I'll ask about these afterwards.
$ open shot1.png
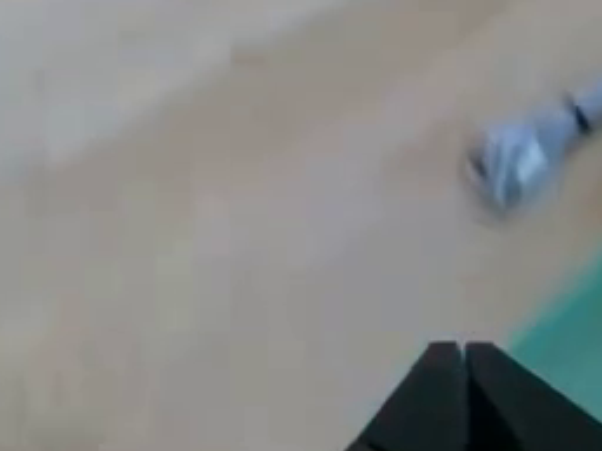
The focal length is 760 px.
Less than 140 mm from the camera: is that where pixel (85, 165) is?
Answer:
no
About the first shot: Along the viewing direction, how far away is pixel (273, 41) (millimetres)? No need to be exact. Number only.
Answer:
352
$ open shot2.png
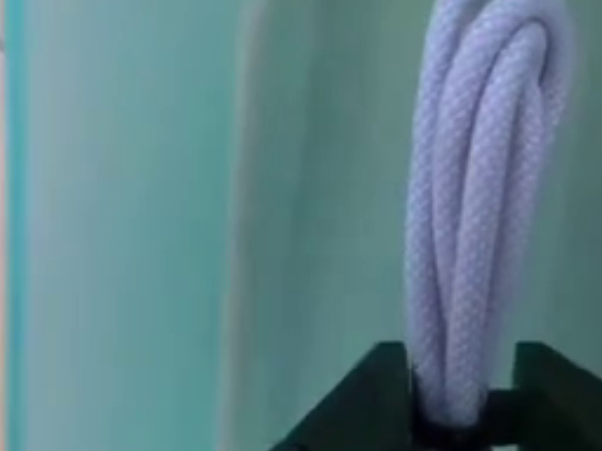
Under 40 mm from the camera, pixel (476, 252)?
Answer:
no
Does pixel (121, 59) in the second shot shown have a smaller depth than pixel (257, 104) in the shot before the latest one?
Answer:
yes
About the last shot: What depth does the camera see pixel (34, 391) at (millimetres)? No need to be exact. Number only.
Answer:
144
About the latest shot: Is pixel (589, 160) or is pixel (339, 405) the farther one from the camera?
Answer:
pixel (589, 160)
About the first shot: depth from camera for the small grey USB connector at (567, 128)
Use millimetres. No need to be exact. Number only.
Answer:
319
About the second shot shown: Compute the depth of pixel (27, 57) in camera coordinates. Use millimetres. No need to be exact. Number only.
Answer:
137
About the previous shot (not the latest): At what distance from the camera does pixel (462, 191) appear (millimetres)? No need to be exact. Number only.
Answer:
324
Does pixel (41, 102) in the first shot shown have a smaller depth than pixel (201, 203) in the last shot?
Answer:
no
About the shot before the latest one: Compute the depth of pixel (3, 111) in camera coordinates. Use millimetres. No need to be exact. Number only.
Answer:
340
